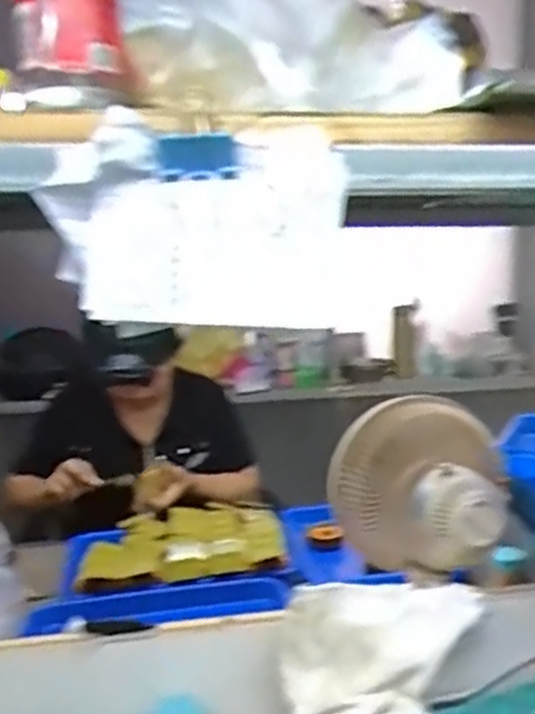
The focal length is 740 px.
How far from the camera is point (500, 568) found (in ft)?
3.23

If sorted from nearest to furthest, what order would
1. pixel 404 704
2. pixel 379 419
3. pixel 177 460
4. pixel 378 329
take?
pixel 404 704, pixel 379 419, pixel 177 460, pixel 378 329

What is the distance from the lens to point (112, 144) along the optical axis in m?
0.40

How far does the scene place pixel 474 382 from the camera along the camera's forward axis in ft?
7.80

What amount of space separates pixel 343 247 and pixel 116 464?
40.25 inches

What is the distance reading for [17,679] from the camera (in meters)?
0.72

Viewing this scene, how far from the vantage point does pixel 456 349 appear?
2.41m

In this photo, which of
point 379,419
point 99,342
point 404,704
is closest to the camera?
point 404,704

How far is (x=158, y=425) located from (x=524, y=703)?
3.272 ft

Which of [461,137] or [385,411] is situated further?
[385,411]

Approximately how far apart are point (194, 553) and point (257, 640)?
8.97 inches

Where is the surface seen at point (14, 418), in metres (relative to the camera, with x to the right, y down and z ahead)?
(-0.739, 0.185, 2.221)

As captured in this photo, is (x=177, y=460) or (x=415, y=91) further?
(x=177, y=460)

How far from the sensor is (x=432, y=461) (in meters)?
0.86

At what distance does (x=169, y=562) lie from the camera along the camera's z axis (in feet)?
3.50

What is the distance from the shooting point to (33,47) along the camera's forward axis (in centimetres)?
46.9

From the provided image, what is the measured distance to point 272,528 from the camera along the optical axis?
3.944 feet

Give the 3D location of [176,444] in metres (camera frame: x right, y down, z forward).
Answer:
(-0.186, 0.182, 1.527)

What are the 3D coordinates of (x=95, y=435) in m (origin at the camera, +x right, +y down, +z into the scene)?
(-0.348, 0.162, 1.521)

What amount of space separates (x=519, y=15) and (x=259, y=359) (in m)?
1.46

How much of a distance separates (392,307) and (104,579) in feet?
5.39

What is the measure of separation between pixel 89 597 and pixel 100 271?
75.4cm
